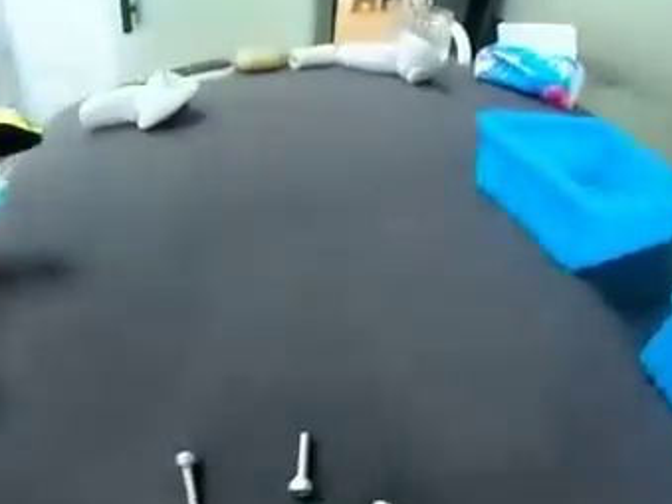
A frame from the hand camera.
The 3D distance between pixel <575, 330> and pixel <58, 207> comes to 0.36 m.
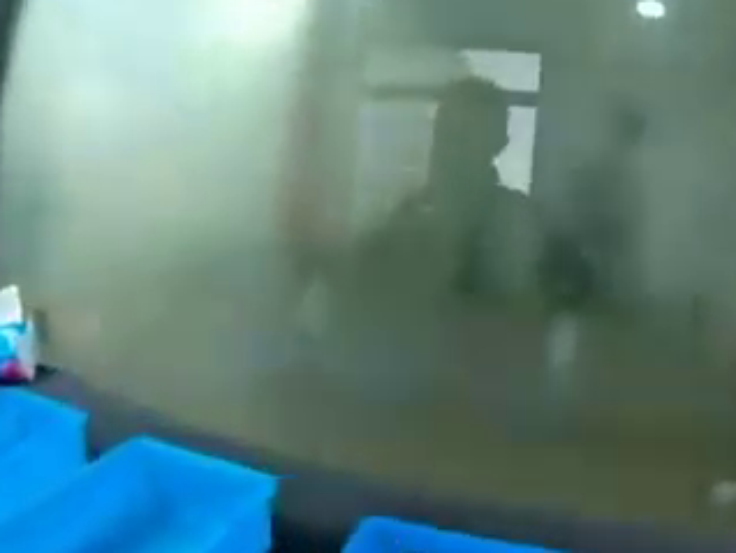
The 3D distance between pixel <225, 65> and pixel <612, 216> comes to 0.36 m.
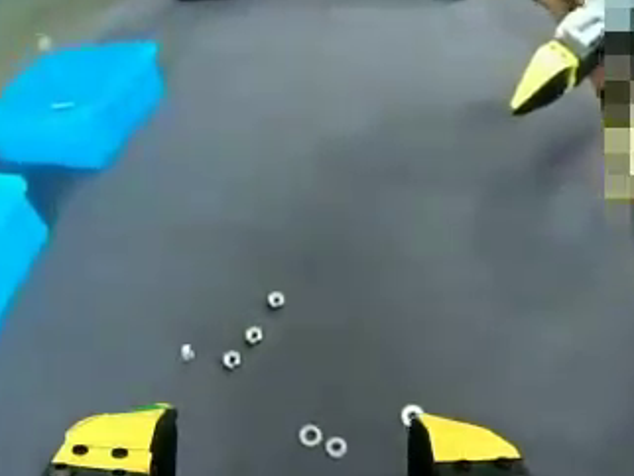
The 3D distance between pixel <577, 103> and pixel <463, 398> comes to 0.30 m.
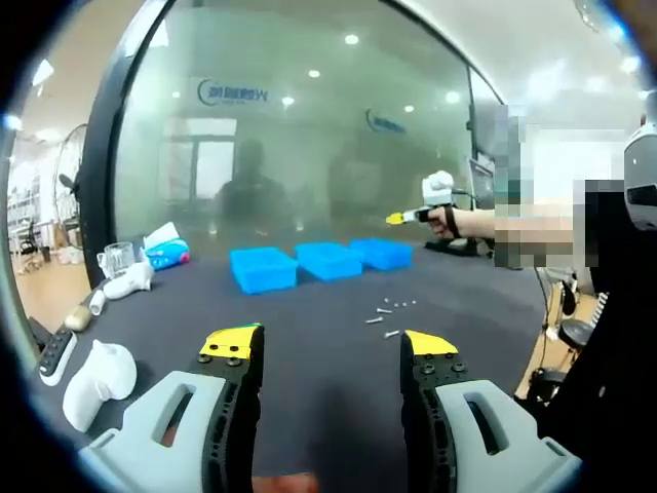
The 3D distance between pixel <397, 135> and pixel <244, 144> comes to 0.65 m.
